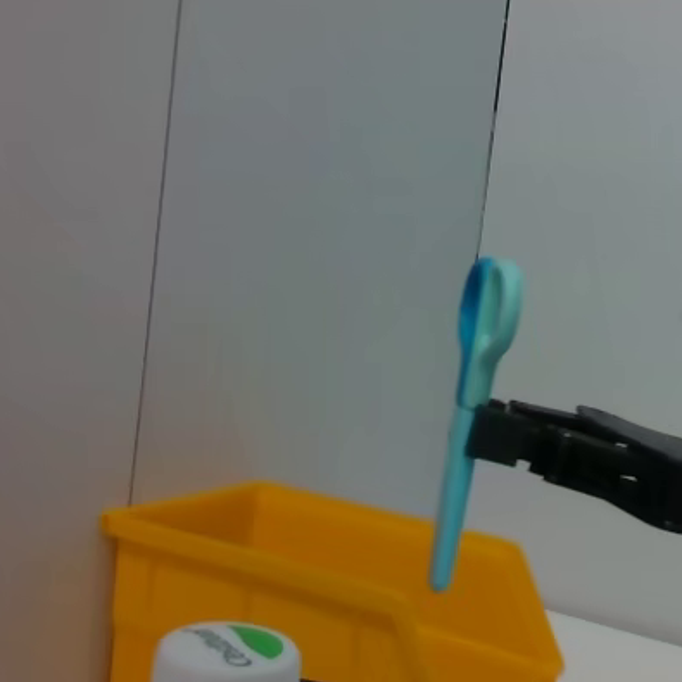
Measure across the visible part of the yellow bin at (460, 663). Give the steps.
Real span ~ 23.2 cm
Edge pixels: (114, 607), (547, 624)
Span in pixels = sqrt((547 - 114)**2 + (624 - 607)**2) = 433 px
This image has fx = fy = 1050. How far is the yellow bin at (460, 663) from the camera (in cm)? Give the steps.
Depth = focal length * real span / span in pixels = 1050 * 23.2 / 433 = 56.3 cm
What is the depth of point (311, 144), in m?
0.67
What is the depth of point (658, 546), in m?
0.85
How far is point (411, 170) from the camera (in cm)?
78.9
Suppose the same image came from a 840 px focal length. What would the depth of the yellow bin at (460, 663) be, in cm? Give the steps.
Depth = focal length * real span / span in pixels = 840 * 23.2 / 433 = 45.0 cm
